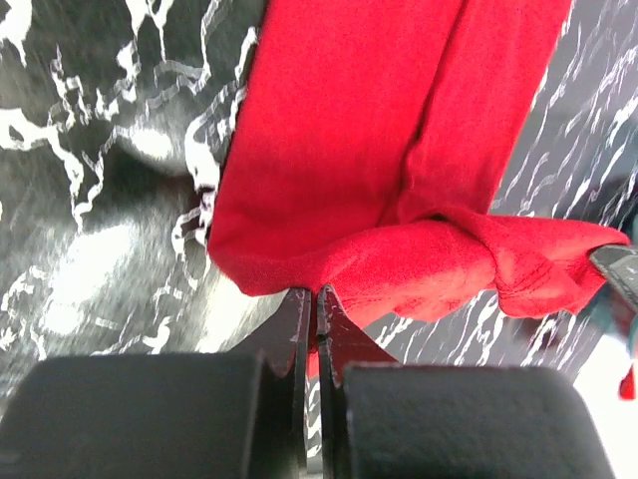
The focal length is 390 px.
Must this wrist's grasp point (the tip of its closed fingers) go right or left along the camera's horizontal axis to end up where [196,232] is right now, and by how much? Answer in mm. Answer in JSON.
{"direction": "left", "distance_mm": 64}

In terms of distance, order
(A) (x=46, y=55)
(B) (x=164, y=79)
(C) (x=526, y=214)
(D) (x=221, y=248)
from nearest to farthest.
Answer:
(A) (x=46, y=55) < (B) (x=164, y=79) < (D) (x=221, y=248) < (C) (x=526, y=214)

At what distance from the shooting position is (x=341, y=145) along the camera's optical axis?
0.23 m

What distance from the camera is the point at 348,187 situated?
0.24 m

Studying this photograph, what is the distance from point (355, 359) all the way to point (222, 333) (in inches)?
6.96

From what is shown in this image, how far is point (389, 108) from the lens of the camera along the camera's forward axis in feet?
0.77

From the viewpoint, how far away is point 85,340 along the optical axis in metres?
0.19

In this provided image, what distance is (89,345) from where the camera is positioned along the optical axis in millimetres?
195

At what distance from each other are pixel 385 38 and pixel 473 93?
0.08 m

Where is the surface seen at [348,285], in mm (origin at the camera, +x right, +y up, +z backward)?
(12, -18, -166)

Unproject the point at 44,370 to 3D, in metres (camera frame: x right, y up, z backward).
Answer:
(-0.024, -0.011, -0.033)

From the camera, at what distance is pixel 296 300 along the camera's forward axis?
119 millimetres

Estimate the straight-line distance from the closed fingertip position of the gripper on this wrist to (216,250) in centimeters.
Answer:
7.3

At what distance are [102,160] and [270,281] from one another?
9.3 cm

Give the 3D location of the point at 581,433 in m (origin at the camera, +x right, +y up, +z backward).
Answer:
(0.020, -0.015, -0.030)

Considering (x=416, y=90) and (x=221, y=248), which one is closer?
(x=221, y=248)

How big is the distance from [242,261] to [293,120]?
8.1cm

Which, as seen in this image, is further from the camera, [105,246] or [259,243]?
[259,243]

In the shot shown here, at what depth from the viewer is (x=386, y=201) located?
253 millimetres

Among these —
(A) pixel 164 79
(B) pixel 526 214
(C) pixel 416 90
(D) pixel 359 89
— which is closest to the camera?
(A) pixel 164 79

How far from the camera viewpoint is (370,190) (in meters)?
0.24

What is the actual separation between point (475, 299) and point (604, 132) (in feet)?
0.79

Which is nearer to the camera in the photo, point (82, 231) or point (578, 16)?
point (82, 231)

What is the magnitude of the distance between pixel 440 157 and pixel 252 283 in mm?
168

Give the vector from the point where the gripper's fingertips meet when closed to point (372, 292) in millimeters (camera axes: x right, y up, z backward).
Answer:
(25, -3, -23)

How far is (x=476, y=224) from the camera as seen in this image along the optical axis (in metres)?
0.21

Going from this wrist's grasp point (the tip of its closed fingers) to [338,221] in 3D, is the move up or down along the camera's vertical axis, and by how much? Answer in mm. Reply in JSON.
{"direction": "up", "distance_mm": 33}
